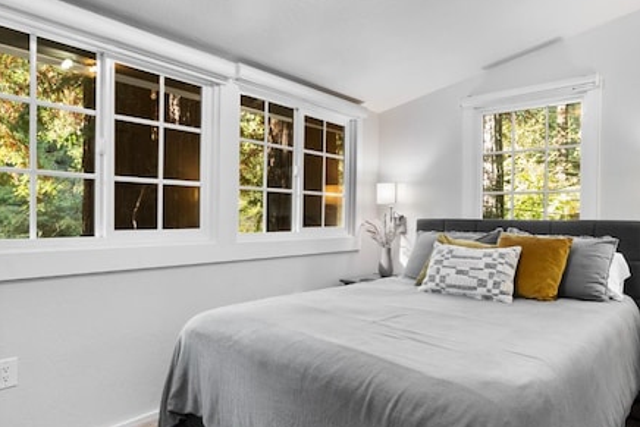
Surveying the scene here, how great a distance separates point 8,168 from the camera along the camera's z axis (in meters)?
2.26

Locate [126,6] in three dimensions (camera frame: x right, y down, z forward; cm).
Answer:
(-97, -105, 245)

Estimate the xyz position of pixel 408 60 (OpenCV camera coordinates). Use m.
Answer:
(0.66, -1.12, 3.33)

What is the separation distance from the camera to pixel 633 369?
6.81ft

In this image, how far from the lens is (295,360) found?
1.63 meters

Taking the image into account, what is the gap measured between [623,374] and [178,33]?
9.45 feet

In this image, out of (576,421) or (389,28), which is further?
(389,28)

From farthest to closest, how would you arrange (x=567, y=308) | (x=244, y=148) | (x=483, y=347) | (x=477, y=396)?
(x=244, y=148), (x=567, y=308), (x=483, y=347), (x=477, y=396)

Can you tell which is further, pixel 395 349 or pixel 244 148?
pixel 244 148

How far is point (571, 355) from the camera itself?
4.87 ft

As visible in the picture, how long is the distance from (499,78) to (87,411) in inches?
136

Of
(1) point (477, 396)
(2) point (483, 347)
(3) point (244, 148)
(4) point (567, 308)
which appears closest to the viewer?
(1) point (477, 396)

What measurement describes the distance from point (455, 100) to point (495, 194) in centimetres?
85

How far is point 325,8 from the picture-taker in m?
2.62

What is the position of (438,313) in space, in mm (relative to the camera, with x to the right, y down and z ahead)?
(553, 463, 2075)

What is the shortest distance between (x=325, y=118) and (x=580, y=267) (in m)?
2.30

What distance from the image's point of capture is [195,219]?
2.98m

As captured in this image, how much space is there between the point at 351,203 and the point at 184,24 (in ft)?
6.66

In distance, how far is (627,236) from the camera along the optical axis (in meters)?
2.71

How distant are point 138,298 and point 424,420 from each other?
1887 mm

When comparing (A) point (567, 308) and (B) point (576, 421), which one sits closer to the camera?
(B) point (576, 421)

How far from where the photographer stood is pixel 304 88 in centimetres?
347

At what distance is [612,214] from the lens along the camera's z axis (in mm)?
2869
